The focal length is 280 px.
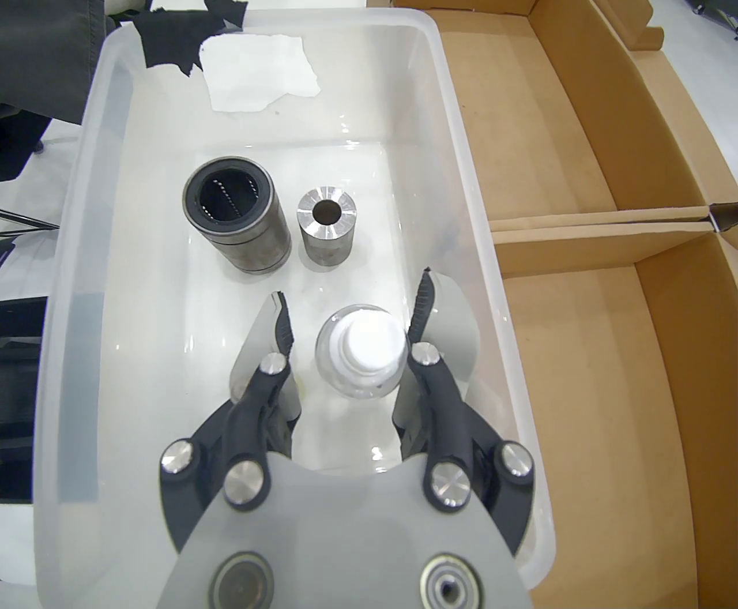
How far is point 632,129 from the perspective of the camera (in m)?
0.227

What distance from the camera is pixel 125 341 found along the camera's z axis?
0.158m

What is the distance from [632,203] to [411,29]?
245 millimetres

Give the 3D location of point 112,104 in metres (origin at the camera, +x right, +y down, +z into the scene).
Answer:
(-0.142, -0.107, 0.146)

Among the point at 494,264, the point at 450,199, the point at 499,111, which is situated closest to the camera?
the point at 494,264

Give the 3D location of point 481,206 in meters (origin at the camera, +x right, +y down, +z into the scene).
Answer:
(0.058, -0.041, 0.131)

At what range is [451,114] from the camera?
14.5 cm

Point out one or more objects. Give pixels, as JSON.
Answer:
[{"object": "clear bin", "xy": [467, 190]}]

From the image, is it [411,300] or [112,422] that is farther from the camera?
[411,300]

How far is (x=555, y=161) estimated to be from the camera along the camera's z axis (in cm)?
26.0

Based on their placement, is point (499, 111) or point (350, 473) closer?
point (350, 473)

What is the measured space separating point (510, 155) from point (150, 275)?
321 millimetres

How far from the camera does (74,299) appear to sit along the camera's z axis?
0.386ft

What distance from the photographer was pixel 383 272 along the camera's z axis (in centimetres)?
22.4

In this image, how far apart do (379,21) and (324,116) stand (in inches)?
3.07

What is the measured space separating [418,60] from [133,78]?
0.183 m

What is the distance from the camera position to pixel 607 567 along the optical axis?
17.6cm

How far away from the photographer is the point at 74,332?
0.384 feet
